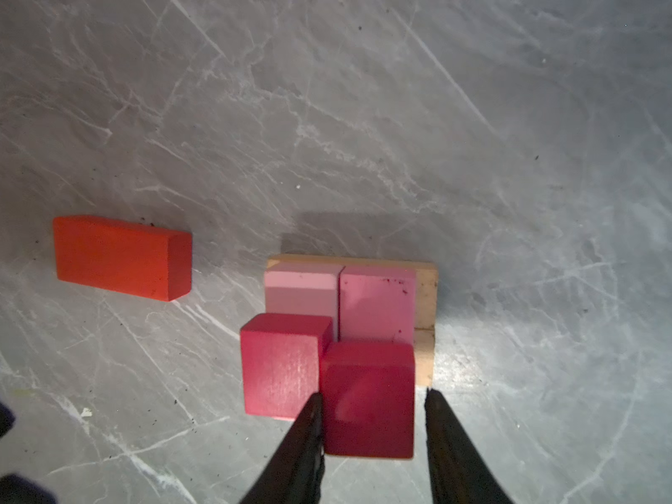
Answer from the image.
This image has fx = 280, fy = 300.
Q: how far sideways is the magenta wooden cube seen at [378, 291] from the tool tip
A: right: 0.2 centimetres
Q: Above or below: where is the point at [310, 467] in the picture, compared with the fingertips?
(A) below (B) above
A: (A)
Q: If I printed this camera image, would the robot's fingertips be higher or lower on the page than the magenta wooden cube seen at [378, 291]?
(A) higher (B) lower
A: (B)
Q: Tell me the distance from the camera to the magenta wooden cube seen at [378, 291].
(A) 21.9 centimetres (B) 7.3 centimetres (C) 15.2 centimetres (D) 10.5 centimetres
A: (D)
